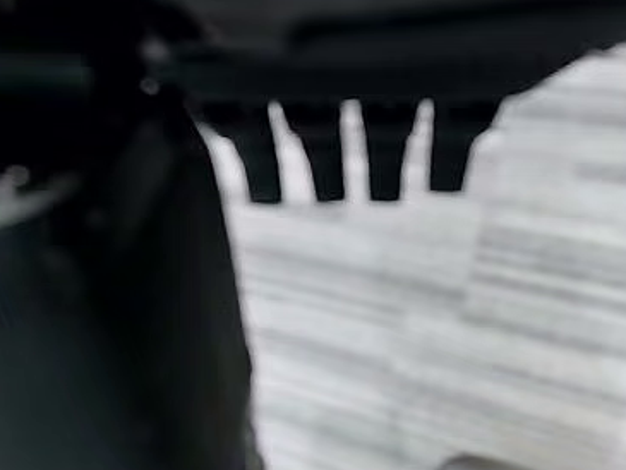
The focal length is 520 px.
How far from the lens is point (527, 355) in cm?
53.8

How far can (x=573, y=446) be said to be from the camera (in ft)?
1.648

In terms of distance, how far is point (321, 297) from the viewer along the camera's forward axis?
645 millimetres

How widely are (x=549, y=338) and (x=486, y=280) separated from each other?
0.298ft

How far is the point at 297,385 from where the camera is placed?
63.0 cm

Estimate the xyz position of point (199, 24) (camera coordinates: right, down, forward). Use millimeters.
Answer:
(-13, -25, 63)

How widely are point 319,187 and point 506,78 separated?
7.6 centimetres

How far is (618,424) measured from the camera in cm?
49.5

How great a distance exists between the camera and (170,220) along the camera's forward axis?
0.079 m

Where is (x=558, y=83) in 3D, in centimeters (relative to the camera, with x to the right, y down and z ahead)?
(30.4, -18.9, 60.2)

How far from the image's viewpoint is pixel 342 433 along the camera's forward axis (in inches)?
23.37

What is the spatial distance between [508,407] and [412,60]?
0.540 meters

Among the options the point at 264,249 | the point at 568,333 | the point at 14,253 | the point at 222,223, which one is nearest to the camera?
the point at 14,253

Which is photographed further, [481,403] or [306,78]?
[481,403]

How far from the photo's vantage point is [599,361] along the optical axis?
515 millimetres

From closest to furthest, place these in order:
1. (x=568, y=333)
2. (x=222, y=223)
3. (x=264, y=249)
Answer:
1. (x=222, y=223)
2. (x=568, y=333)
3. (x=264, y=249)

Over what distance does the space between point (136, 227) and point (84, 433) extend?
0.028 meters

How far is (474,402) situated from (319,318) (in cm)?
20.4

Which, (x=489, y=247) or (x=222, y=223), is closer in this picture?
(x=222, y=223)

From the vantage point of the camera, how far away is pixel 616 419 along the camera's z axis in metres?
0.496

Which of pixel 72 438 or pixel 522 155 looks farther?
pixel 522 155

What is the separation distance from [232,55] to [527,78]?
0.043m

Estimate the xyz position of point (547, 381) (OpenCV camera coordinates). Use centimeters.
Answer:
(24.6, 15.4, 52.5)
